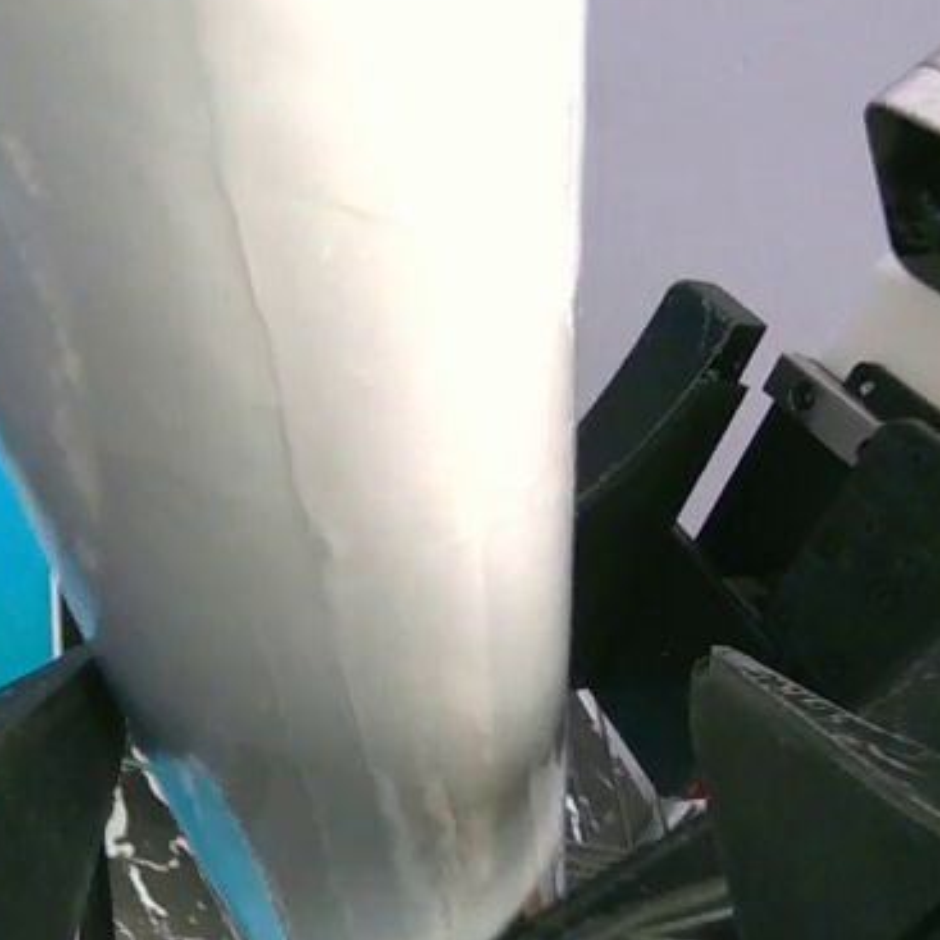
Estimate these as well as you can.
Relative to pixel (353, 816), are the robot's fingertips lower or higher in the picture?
Higher.

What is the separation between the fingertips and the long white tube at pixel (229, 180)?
3.7 inches.

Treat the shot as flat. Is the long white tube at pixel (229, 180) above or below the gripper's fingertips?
Above.

